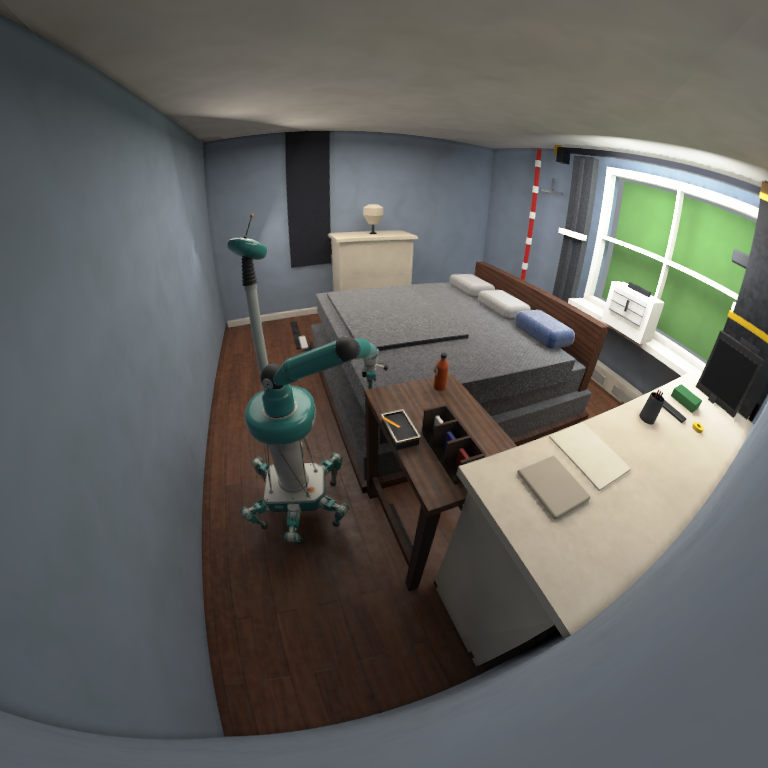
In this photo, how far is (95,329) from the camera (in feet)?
3.08

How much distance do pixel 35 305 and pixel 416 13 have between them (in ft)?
5.45

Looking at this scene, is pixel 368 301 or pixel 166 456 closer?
pixel 166 456

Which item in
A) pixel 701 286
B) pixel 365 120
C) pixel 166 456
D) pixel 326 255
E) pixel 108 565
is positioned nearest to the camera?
pixel 108 565

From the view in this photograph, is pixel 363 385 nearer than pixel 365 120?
Yes

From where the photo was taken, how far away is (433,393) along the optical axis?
1.63 m

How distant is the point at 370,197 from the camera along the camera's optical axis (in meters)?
4.00

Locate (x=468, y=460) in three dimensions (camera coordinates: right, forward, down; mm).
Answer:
(292, 1087, 264)

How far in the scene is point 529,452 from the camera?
1086 mm

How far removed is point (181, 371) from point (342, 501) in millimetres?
1477

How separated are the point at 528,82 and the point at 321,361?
201.4cm

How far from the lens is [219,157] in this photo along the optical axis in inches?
119.27

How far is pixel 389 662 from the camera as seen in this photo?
3.951 ft

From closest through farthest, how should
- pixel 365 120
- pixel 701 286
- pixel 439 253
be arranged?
pixel 701 286 → pixel 365 120 → pixel 439 253

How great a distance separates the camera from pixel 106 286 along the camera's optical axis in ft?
3.38

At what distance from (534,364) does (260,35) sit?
8.500 feet

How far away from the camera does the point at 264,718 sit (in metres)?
0.89

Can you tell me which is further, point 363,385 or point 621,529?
point 363,385

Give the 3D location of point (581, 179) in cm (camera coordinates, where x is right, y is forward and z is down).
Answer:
(206.0, 252.2, -213.3)

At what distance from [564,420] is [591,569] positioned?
223.0 cm

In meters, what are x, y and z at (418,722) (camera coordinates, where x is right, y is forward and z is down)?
(0.058, 0.339, 0.570)

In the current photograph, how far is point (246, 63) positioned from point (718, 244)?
3.83 metres

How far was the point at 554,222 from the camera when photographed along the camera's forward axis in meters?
3.46
